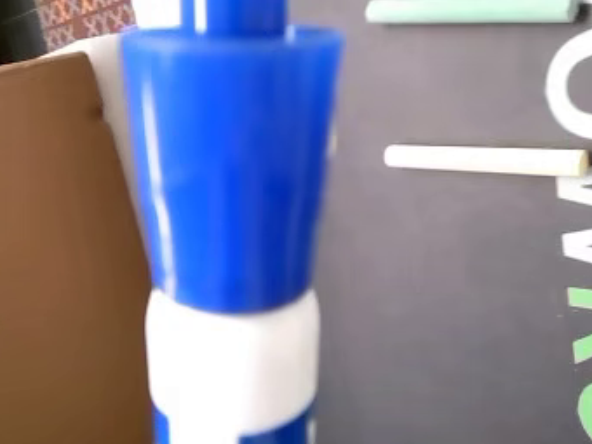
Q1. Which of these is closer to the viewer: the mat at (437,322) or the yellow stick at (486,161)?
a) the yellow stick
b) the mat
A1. a

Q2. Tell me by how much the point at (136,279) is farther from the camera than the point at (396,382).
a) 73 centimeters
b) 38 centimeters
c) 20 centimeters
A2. c

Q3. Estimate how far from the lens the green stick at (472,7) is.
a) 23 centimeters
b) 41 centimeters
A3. a

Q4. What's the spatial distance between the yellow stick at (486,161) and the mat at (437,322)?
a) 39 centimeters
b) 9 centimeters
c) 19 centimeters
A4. b

